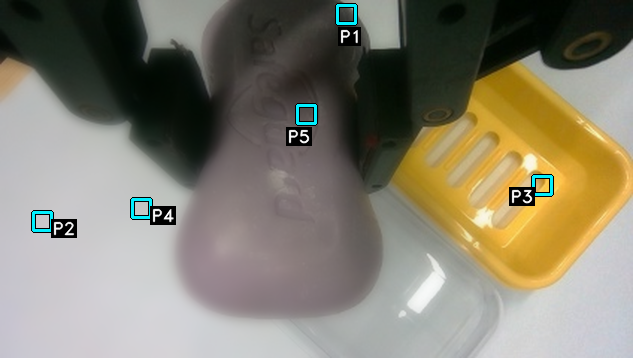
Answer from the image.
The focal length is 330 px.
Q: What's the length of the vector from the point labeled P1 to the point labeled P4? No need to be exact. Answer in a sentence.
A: The actual distance between the point labeled P1 and the point labeled P4 is close to 18 centimeters.
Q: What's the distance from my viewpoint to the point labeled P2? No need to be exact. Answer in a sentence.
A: From the lens, the point labeled P2 is about 21 centimeters away.
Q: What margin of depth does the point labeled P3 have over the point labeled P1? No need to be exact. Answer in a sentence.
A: The additional distance from the camera to the point labeled P3, beyond the point labeled P1, is 10 centimeters.
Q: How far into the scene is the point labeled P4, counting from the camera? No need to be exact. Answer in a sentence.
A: The depth of the point labeled P4 is 21 centimeters.
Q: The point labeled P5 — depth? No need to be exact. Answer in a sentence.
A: The estimated depth of the point labeled P5 from the camera is 8 centimeters.
